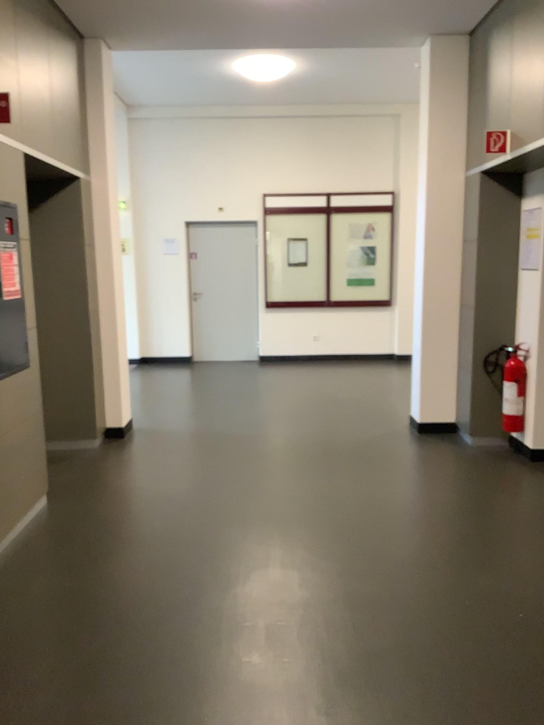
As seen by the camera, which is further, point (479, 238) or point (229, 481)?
point (479, 238)

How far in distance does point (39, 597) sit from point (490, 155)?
371 cm

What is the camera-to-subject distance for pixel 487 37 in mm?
4238

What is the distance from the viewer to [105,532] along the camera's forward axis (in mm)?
3303

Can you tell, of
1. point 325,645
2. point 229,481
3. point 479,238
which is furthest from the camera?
point 479,238

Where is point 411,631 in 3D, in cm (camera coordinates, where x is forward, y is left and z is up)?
(240, -54, -107)

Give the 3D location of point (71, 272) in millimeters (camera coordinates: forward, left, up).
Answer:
(4594, 1524, 667)

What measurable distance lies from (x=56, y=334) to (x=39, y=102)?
162 centimetres

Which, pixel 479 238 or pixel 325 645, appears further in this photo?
pixel 479 238

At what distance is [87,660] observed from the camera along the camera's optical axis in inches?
88.7

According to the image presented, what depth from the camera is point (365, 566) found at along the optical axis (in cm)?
291

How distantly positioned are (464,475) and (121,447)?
2568 millimetres

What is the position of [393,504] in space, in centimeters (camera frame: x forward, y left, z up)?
(365, -72, -86)

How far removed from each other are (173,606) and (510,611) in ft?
4.63

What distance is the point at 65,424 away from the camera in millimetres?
4621

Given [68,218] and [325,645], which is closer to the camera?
[325,645]

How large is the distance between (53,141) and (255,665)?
3420 millimetres

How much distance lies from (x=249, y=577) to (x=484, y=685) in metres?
1.10

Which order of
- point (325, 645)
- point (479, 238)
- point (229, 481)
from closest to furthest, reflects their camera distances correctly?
point (325, 645)
point (229, 481)
point (479, 238)

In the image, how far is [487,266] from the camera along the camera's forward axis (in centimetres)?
457

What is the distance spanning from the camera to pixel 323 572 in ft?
9.39

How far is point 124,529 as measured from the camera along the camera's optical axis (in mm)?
3336

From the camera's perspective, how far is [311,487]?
393cm
